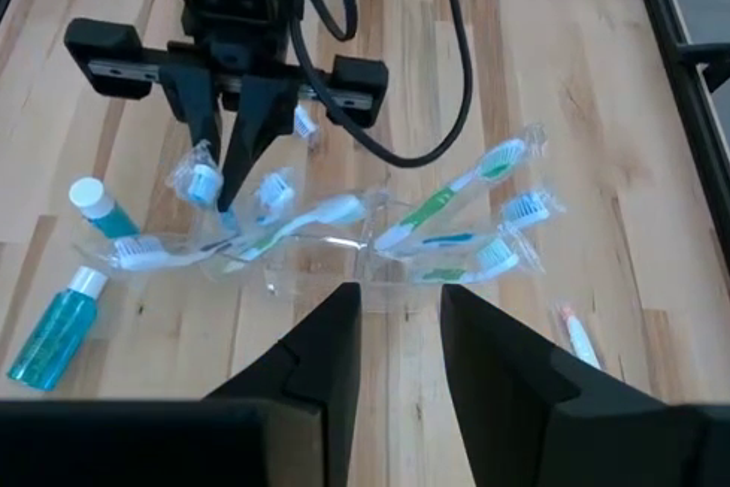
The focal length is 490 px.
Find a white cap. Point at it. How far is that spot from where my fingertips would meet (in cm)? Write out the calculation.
Where the fingertips would meet: at (403, 302), depth ≈ 10.9 cm
White cap: at (91, 200), depth ≈ 32.1 cm
Forward = object depth - fingertip depth = 32.1 - 10.9 = 21.2 cm
Right of the fingertips ≈ -18.6 cm
Down from the fingertips ≈ -3.1 cm
Distance = √(forward² + right² + down²) = √(21.2² + (-18.6)² + (-3.1)²) = 28.4 cm
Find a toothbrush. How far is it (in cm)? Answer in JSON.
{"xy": [499, 160], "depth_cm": 26.6}
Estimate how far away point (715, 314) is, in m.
0.43
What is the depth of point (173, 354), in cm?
37.0
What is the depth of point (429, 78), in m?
0.51
